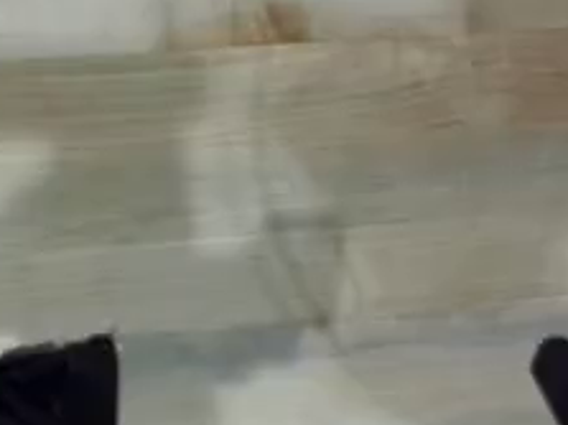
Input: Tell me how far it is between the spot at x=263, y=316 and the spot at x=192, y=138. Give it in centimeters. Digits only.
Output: 9.7
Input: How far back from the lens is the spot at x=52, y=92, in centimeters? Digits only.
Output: 43.7
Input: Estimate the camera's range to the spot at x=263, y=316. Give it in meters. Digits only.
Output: 0.474
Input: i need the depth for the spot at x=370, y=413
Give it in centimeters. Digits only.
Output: 49.5
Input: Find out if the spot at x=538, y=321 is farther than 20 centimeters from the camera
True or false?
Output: true
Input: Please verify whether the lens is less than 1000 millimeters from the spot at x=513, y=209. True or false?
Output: true
